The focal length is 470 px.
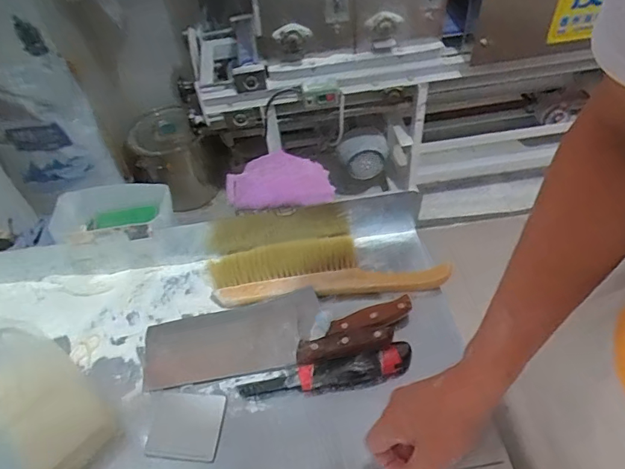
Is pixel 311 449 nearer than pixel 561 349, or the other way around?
pixel 561 349

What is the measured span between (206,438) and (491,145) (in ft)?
5.492

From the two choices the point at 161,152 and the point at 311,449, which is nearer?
the point at 311,449

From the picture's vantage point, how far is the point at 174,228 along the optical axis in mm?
665

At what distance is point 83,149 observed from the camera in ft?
5.395

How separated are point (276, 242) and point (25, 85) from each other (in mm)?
1145

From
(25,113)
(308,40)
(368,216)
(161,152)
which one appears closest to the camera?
(368,216)

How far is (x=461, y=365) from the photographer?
430 mm

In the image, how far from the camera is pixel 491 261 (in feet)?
6.066

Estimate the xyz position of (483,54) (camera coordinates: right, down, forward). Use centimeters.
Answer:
(52.3, -55.1, 143.2)

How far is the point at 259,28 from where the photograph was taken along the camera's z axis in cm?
139.9

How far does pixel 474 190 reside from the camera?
2075mm

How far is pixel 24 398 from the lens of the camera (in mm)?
524

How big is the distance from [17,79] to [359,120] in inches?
44.84

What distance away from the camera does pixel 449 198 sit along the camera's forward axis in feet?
6.700

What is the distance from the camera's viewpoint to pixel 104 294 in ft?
2.282

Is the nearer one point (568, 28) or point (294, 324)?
point (294, 324)

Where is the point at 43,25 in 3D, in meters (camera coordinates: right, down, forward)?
(-0.816, -0.635, 1.419)

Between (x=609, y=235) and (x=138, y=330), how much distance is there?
576 mm

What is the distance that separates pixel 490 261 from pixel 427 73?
2.606ft

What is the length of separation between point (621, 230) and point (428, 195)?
165.6 centimetres

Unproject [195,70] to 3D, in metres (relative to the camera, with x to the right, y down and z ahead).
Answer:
(-0.456, -0.637, 1.820)

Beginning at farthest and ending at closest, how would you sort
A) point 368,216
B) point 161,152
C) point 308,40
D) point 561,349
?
point 161,152 > point 308,40 > point 368,216 > point 561,349
